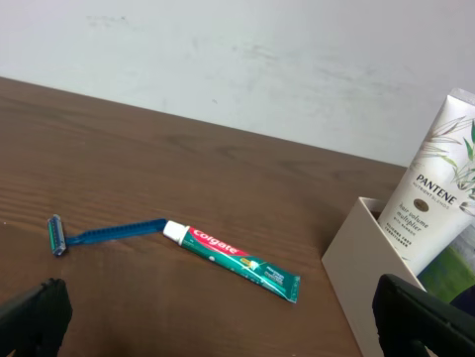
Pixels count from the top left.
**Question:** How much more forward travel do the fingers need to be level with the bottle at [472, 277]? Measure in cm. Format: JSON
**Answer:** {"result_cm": 12.6}

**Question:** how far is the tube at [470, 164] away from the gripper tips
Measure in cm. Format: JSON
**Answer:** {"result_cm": 24.0}

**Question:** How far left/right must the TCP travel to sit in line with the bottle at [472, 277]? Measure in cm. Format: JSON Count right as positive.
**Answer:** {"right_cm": 20.8}

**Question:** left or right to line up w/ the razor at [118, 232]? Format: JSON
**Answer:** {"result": "left"}

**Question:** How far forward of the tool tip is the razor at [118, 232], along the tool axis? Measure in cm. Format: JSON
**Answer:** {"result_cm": 19.9}

